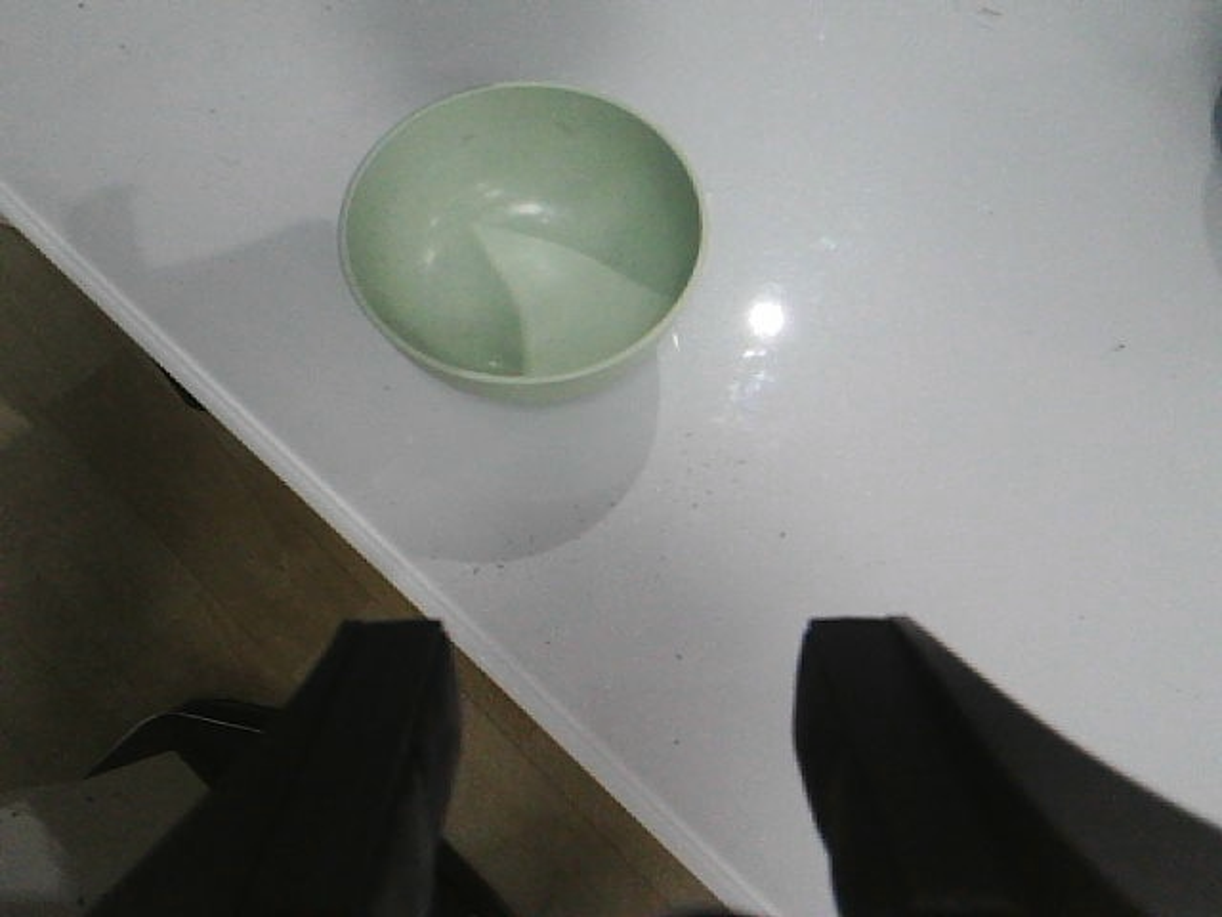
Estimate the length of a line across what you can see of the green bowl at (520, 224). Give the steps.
Real size: about 12.4 cm
Edges: (373, 151), (666, 318)
Size in the image = sqrt((666 - 373)^2 + (318 - 151)^2) = 337 px
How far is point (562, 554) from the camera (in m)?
0.346
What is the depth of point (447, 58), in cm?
45.3
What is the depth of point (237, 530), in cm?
107.3
